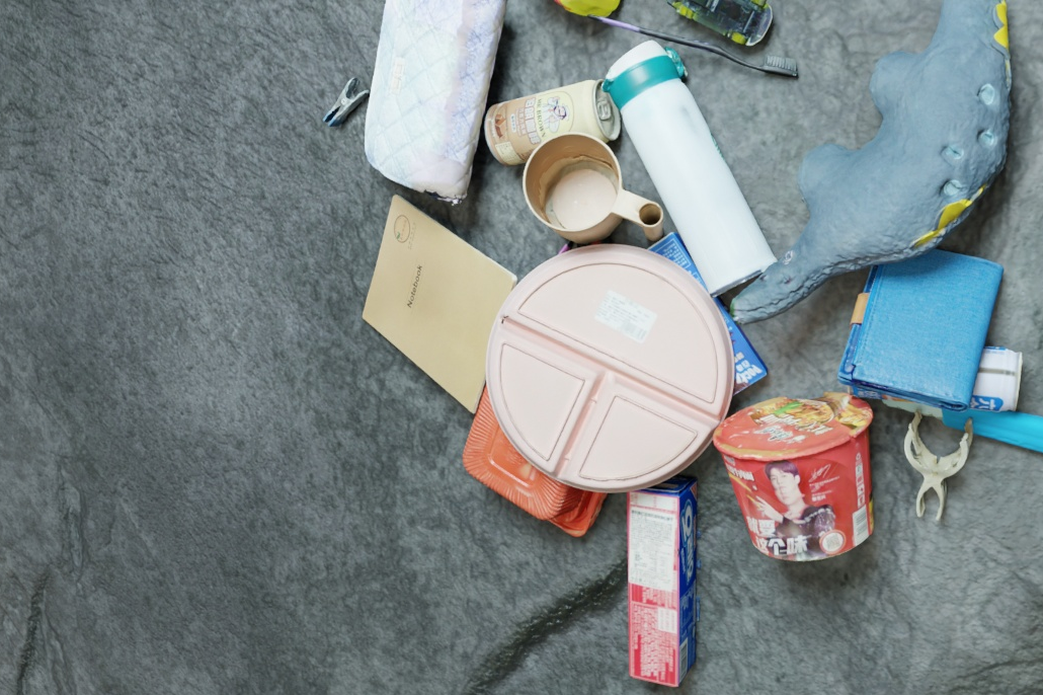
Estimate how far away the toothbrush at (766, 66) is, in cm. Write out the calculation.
Opposite edges: (594, 17), (796, 63)
Real span parallel to the image plane ≈ 17.8 cm
Span in the image = sqrt((796 - 594)^2 + (63 - 17)^2) = 207 px
Focal length ≈ 930 px
Depth = focal length * real span / span in the image = 930 * 17.8 / 207 = 80.0 cm
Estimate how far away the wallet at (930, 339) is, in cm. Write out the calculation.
Opposite edges: (938, 250), (901, 398)
Real span parallel to the image plane ≈ 12.4 cm
Span in the image = sqrt((938 - 901)^2 + (398 - 250)^2) = 153 px
Depth = focal length * real span / span in the image = 930 * 12.4 / 153 = 75.4 cm
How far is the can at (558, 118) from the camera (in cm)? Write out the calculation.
Opposite edges: (485, 139), (616, 106)
Real span parallel to the image plane ≈ 12.5 cm
Span in the image = sqrt((616 - 485)^2 + (139 - 106)^2) = 135 px
Depth = focal length * real span / span in the image = 930 * 12.5 / 135 = 86.1 cm
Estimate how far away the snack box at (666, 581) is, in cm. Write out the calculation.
Opposite edges: (668, 480), (668, 686)
Real span parallel to the image plane ≈ 20.6 cm
Span in the image = 686 - 480 = 206 px
Depth = focal length * real span / span in the image = 930 * 20.6 / 206 = 93.0 cm
